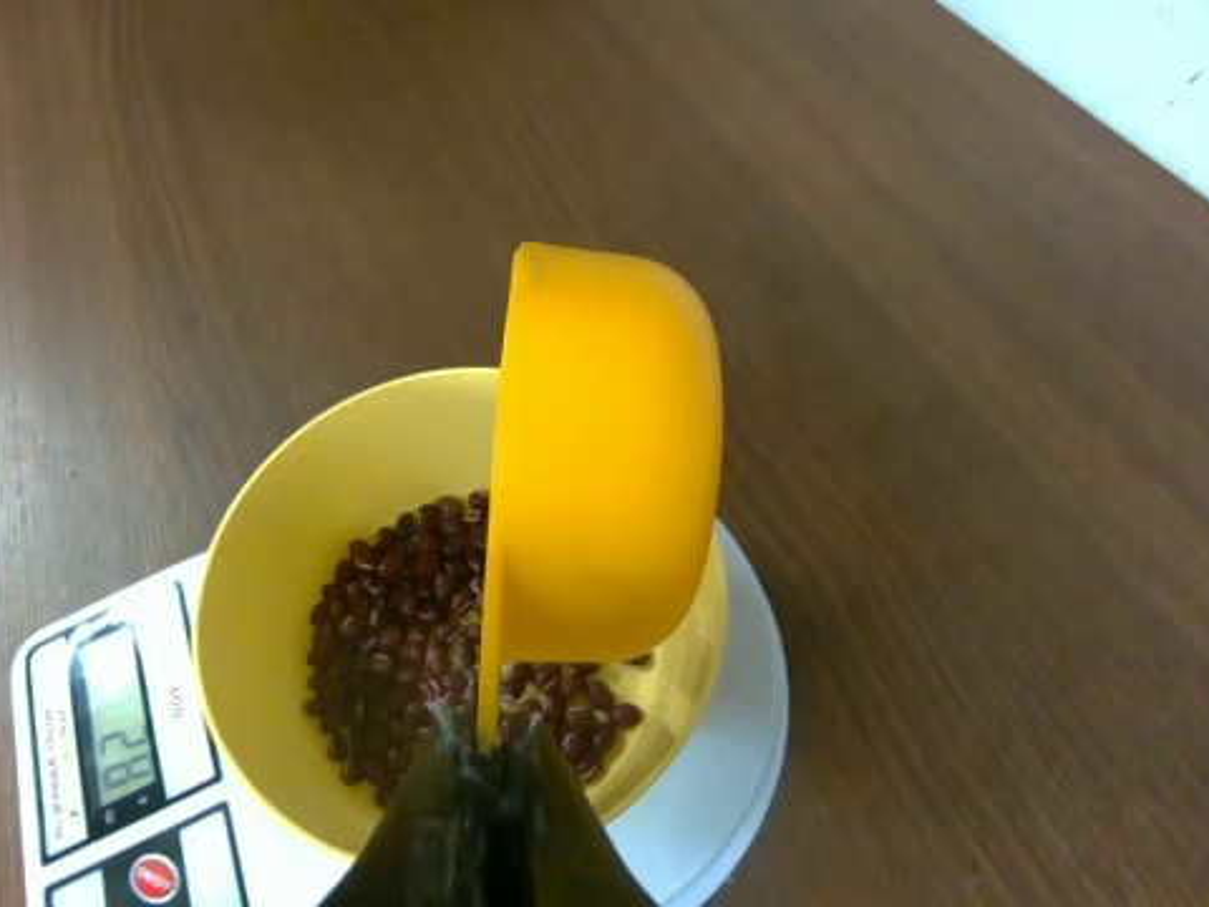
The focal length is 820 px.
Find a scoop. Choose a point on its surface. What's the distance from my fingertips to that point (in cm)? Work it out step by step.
Where the fingertips would meet: pixel (500, 752), depth ~ 9.5 cm
Scoop: pixel (605, 437), depth ~ 10.6 cm
Ahead = object depth - fingertip depth = 10.6 - 9.5 = 1.1 cm
Right of the fingertips ~ 1.4 cm
Down from the fingertips ~ -3.7 cm
Total distance = sqrt(ahead**2 + right**2 + down**2) = sqrt(1.1**2 + 1.4**2 + (-3.7)**2) = 4.1 cm
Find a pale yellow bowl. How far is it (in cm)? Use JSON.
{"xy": [394, 452], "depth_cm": 22.6}
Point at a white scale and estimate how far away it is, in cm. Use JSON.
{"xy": [147, 827], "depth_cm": 22.4}
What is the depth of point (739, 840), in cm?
20.4
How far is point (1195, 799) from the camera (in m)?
0.220
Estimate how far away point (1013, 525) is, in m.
0.266
